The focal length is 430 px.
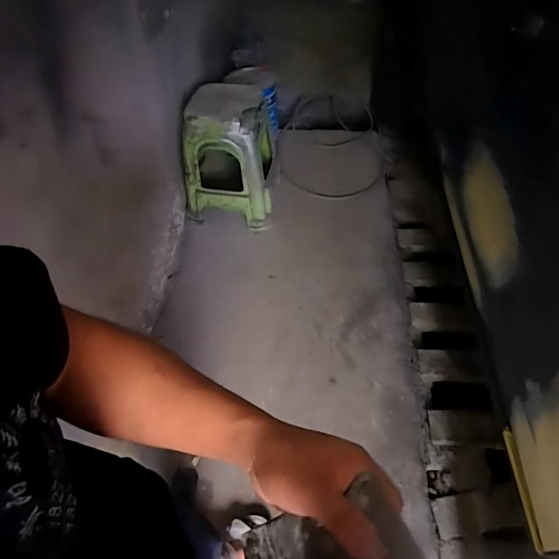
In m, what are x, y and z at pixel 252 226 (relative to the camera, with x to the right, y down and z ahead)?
(-0.114, -0.224, 1.804)

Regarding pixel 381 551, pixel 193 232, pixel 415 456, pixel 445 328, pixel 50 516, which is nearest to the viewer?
pixel 50 516

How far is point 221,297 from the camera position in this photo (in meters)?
1.669

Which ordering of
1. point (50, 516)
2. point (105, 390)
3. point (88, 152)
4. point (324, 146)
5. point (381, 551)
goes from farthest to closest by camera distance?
point (324, 146), point (88, 152), point (105, 390), point (381, 551), point (50, 516)

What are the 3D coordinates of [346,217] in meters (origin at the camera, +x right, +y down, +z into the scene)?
(0.298, -0.272, 1.888)

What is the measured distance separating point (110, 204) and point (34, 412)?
3.528 feet

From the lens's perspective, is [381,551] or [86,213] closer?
[381,551]

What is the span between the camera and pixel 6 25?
0.765m

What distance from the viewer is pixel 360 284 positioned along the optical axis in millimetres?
1672

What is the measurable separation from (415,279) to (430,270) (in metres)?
0.079

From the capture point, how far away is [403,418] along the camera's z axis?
4.266 feet

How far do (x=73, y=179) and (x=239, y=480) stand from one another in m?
0.936

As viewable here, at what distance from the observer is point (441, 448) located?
131.9 cm

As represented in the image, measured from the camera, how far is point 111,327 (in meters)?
0.384

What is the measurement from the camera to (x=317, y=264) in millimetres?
1732

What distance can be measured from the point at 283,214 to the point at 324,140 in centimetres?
53.5

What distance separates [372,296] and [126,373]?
1.324 metres

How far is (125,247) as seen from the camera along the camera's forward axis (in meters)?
1.353

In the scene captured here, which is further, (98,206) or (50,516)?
(98,206)

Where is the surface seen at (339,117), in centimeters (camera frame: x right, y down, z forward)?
(33.2, -89.7, 236.3)

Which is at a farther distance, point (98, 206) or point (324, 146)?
point (324, 146)

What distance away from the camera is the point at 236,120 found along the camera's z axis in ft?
4.856

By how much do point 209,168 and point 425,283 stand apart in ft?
3.467
